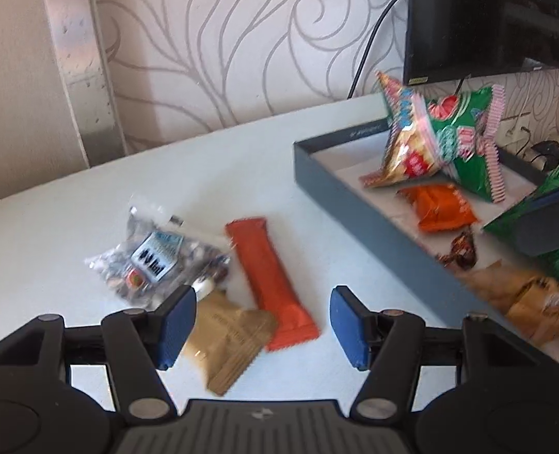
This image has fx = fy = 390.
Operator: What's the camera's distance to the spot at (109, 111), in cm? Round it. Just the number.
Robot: 42
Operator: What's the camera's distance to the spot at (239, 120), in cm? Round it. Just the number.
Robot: 58
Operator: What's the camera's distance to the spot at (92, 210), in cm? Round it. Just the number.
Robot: 33
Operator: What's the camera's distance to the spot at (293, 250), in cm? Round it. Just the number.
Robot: 28
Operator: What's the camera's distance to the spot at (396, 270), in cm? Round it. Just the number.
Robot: 25
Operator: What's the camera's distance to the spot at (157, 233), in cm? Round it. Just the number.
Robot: 26
